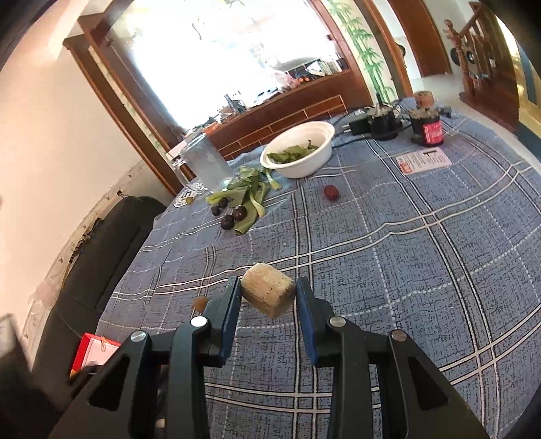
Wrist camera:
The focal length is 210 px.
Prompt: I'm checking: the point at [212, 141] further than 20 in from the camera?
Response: yes

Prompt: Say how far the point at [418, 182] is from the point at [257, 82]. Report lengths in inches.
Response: roughly 43.3 in

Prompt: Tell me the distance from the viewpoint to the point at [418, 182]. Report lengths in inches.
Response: Around 8.5 in.

